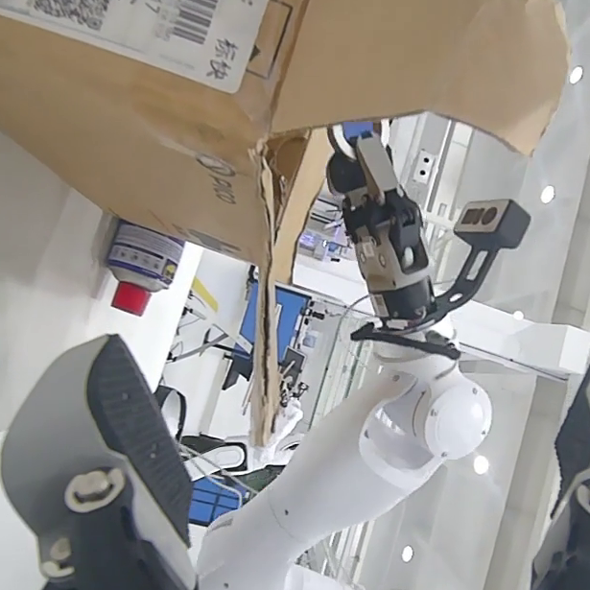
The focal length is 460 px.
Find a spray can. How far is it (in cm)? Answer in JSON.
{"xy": [143, 258], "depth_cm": 44.9}
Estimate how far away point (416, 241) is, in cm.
38.4
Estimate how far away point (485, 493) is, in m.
6.128
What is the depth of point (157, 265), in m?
0.457
